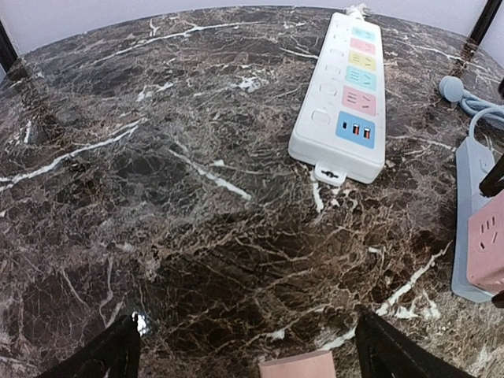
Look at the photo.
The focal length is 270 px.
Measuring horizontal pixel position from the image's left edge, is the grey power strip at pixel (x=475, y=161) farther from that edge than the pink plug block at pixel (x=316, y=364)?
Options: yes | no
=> yes
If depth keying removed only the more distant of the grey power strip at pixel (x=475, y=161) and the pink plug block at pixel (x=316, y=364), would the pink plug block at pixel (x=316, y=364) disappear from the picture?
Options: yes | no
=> no
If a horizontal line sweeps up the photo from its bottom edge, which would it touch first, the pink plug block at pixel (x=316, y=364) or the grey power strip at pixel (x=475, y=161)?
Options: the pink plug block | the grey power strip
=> the pink plug block
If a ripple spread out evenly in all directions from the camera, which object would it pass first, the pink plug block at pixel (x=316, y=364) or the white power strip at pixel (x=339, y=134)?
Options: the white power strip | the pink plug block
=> the pink plug block
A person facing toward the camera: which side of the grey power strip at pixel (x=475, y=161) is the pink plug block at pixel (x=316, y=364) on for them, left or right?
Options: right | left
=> right
